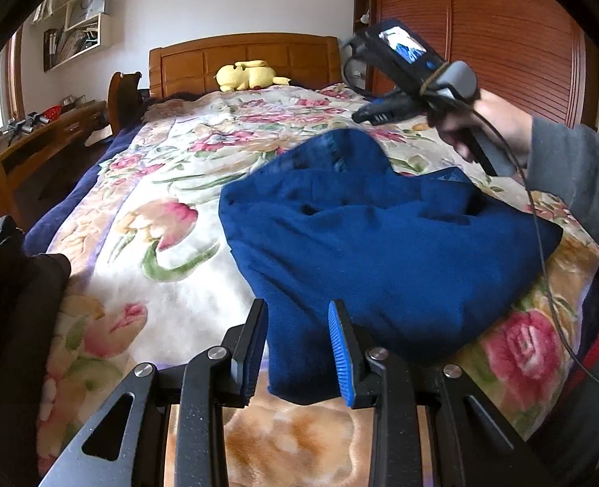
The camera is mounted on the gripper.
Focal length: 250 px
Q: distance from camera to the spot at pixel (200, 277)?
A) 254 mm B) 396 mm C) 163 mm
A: A
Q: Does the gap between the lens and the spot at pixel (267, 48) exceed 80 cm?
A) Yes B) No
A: A
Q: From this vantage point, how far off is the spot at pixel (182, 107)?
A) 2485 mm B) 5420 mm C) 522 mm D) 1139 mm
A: D
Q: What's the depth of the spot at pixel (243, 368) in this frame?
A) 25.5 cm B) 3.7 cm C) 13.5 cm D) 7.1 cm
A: D
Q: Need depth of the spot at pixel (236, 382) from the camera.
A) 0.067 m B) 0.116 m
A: A
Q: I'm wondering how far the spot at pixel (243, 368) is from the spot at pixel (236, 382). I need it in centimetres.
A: 0.6 cm
